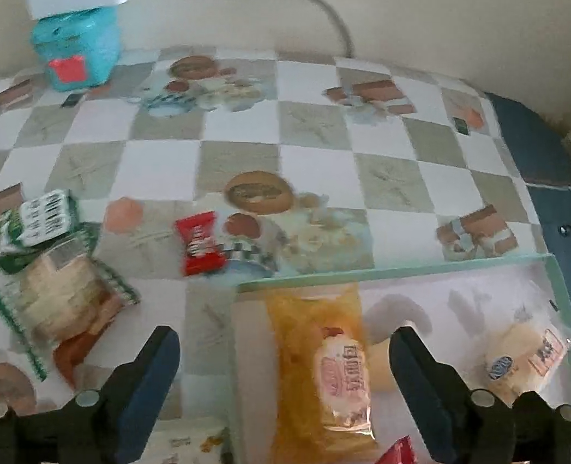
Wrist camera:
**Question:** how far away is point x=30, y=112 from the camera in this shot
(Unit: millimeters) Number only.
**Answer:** 260

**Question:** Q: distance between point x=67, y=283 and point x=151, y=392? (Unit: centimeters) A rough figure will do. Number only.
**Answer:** 11

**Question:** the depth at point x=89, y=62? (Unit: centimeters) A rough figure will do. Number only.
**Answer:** 25

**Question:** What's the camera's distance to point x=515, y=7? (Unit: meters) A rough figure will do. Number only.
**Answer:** 0.27

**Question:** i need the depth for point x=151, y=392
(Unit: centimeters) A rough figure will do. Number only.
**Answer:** 8

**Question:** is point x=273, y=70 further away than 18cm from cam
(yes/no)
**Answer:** yes

